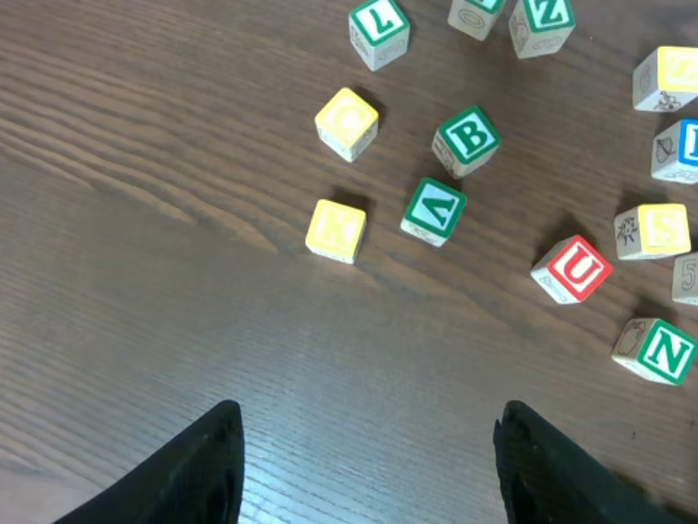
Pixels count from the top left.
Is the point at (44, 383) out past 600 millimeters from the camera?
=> Nope
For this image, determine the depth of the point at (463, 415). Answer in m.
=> 0.297 meters
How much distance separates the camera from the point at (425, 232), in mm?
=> 291 millimeters
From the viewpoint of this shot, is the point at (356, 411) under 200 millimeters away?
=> Nope
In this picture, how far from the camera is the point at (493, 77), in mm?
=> 326 millimeters
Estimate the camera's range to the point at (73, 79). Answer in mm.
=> 340 millimeters
